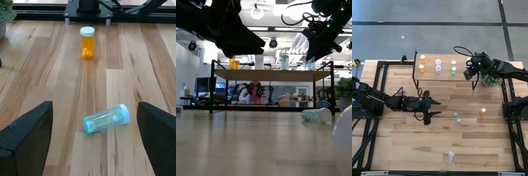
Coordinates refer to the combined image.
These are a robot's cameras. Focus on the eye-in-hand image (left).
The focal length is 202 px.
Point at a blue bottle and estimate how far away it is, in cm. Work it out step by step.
Pixel: (106, 120)
Edge pixels: (83, 127), (128, 112)
Apparent size = √((128 - 83)² + (127 - 112)²) = 47 px
Actual size ≈ 6.4 cm
Depth = focal length × actual size / apparent size = 202 × 6.4 / 47 = 27.5 cm
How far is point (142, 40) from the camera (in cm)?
46.5
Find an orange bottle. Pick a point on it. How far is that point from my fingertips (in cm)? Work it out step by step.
Where the fingertips would meet: pixel (99, 111), depth ≈ 11.0 cm
Orange bottle: pixel (88, 41), depth ≈ 38.2 cm
Forward = object depth - fingertip depth = 38.2 - 11.0 = 27.2 cm
Right of the fingertips ≈ 0.4 cm
Down from the fingertips ≈ -8.6 cm
Total distance = √(forward² + right² + down²) = √(27.2² + 0.4² + (-8.6)²) = 28.5 cm
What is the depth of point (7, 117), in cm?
29.8
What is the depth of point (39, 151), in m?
0.08
